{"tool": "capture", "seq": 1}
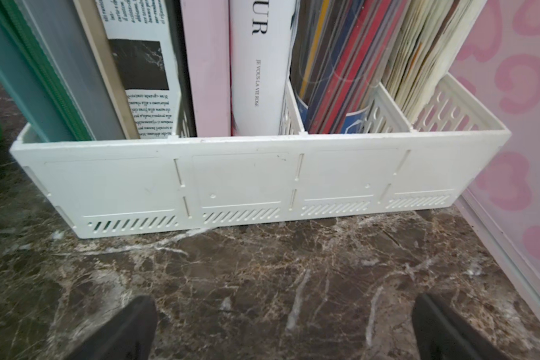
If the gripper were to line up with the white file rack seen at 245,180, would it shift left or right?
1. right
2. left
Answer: 2
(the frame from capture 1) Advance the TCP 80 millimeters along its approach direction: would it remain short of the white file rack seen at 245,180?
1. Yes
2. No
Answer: 1
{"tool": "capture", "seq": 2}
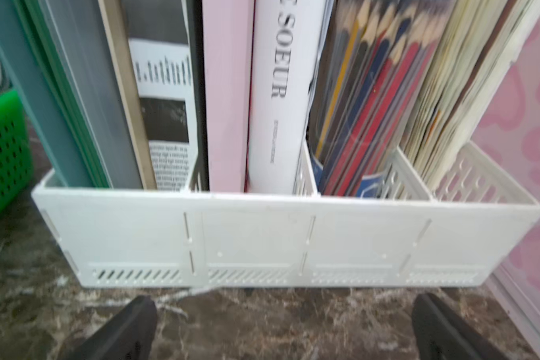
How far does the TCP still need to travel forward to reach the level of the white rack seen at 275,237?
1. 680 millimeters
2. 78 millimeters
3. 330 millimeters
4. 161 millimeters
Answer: 2
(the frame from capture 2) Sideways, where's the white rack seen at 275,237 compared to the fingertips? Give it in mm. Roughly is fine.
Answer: 5 millimeters to the left
